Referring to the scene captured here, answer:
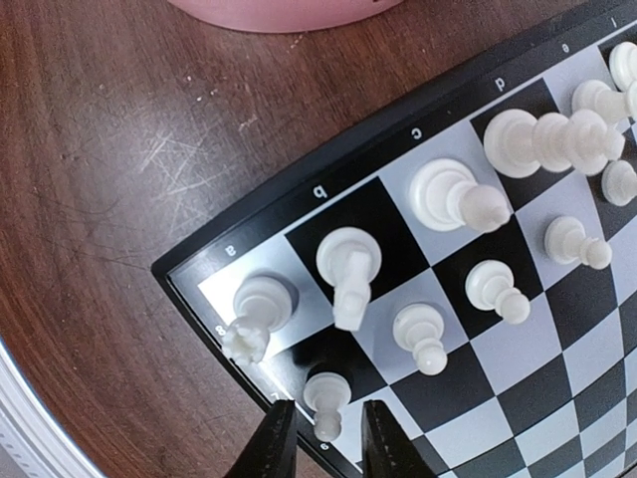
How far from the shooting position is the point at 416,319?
0.095 metres

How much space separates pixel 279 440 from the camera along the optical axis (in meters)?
0.070

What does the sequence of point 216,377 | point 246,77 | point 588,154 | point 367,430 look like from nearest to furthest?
point 588,154, point 367,430, point 246,77, point 216,377

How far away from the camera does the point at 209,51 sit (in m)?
0.099

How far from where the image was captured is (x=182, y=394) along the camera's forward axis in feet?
0.432

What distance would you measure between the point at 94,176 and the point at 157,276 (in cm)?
5.2

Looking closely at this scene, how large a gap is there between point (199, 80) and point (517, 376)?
157 millimetres

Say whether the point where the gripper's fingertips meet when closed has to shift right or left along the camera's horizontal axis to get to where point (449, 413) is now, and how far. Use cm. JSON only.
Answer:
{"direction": "right", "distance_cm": 4.6}

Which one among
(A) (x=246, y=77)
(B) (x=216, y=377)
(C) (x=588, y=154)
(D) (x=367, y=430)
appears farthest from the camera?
(B) (x=216, y=377)

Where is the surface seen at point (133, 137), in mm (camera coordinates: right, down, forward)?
(-69, -36, 107)

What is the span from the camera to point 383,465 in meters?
0.063

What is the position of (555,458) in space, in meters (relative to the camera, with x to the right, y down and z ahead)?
(0.120, 0.114, 0.119)

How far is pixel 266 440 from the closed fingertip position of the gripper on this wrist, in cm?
2.8

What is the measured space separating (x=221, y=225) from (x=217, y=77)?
0.167 feet

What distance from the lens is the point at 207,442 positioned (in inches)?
5.46

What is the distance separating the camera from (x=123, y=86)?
0.336 ft

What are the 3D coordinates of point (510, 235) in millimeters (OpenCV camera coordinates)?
(58, 0, 94)

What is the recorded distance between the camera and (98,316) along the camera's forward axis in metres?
0.124

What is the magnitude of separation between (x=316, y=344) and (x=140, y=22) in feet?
0.435

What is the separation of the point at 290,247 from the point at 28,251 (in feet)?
0.440

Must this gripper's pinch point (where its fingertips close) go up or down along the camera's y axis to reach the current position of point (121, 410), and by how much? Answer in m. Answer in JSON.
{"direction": "down", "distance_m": 0.036}

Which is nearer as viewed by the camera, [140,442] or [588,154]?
[588,154]

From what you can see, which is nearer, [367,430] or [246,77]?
[367,430]

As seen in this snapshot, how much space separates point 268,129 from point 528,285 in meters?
0.100

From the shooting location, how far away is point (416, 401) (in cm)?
10.9

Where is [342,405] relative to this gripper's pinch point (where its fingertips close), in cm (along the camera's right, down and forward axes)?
(0.5, 0.1, 1.0)
